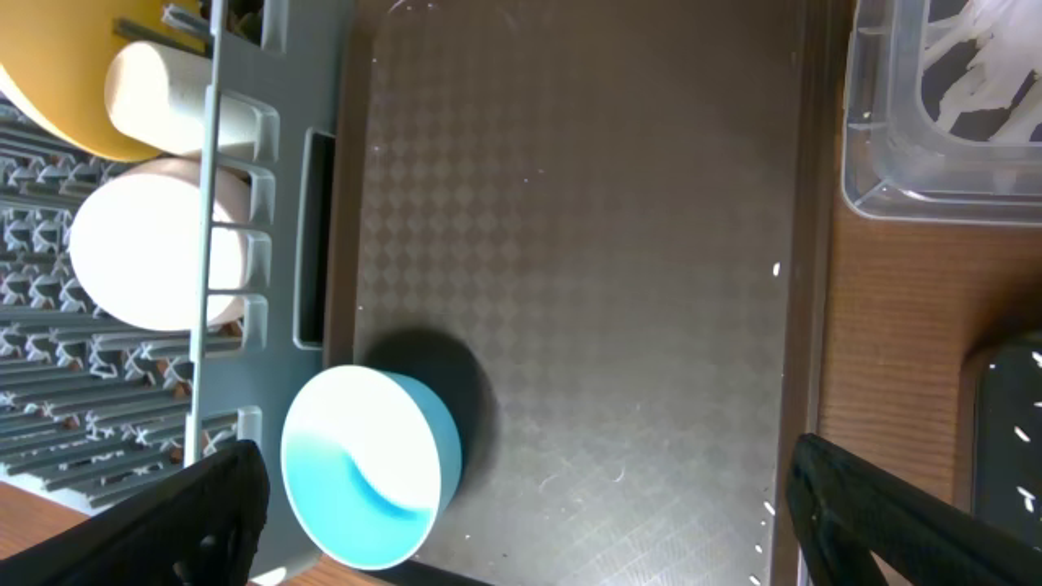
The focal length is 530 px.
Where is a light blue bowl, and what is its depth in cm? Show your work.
Position in the image: (370, 437)
Edge pixels: (282, 467), (461, 467)
Size in the image = 461 - 282 = 179 px
True size ≈ 11.6 cm
Distance from the camera = focal length · true size / size in the image = 530 · 11.6 / 179 = 34.3 cm
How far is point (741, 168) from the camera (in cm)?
27.2
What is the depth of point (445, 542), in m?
0.34
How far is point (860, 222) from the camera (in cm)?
25.0
